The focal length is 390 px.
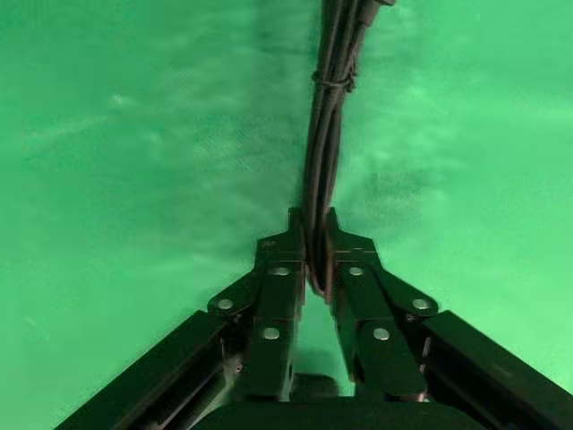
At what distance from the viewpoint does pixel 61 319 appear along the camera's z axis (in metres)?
0.151

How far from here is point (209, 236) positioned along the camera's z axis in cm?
15.6

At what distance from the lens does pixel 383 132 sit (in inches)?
6.34

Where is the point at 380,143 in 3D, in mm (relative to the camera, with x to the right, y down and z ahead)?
(39, -29, 162)

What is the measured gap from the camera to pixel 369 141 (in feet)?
0.527

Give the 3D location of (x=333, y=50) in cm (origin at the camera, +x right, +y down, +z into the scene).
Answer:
(1.7, -5.9, 13.9)

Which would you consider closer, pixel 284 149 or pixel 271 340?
pixel 271 340

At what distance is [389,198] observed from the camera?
0.552 feet

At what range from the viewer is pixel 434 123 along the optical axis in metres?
0.165

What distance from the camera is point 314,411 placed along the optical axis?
6.4cm

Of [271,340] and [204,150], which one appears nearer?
[271,340]

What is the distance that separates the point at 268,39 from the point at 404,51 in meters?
0.055

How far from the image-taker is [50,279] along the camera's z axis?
0.147 meters

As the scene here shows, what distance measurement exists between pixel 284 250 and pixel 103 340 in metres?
0.088

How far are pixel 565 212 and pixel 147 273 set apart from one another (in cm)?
19.8

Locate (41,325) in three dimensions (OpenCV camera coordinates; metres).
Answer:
(-0.095, 0.043, 0.150)

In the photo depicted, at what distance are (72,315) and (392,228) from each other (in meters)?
0.136

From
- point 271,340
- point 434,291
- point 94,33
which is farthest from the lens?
point 434,291

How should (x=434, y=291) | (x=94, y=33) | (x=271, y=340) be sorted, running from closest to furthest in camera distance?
(x=271, y=340)
(x=94, y=33)
(x=434, y=291)

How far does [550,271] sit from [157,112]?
0.660ft

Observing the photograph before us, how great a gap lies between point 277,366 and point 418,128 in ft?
0.403

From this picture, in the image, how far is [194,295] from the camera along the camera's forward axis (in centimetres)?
16.0
